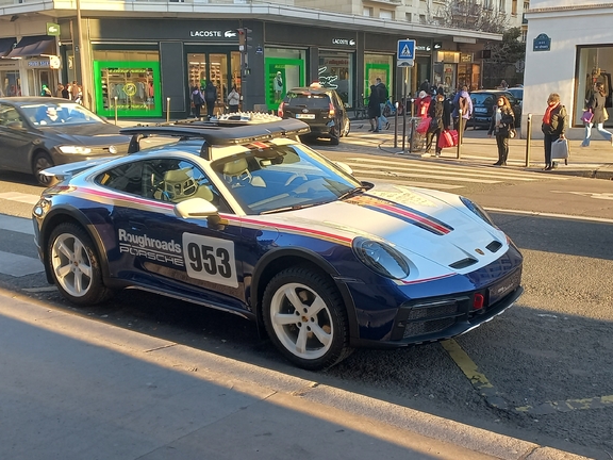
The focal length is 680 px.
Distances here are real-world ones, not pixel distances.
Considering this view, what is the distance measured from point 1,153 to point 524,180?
10.4m

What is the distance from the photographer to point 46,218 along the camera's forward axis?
19.8ft

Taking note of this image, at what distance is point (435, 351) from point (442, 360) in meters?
0.15

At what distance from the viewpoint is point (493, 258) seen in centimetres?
467

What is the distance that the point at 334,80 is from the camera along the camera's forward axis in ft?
120

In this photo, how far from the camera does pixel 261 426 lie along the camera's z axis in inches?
134

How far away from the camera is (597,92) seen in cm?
1999

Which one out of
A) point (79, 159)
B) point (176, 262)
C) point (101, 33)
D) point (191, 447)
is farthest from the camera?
point (101, 33)

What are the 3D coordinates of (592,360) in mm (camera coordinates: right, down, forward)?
(1957, 893, 4620)

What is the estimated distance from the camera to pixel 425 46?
1666 inches

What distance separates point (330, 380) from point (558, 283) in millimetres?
2998

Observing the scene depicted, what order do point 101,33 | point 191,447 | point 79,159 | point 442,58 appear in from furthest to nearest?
1. point 442,58
2. point 101,33
3. point 79,159
4. point 191,447

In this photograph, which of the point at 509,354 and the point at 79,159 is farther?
the point at 79,159

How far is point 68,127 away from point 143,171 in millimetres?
7963

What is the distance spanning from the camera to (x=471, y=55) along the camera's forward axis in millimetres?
47638

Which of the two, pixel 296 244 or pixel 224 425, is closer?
pixel 224 425

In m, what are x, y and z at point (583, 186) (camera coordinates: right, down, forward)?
(5.45, -0.85, 13.27)

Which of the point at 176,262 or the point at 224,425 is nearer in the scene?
the point at 224,425

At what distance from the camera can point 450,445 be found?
3.21 meters

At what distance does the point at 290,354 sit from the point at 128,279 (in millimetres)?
1708

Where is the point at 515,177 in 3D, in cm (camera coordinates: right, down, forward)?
(456, -115, 1473)

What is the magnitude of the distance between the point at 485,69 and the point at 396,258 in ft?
173

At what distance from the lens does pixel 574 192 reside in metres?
12.3
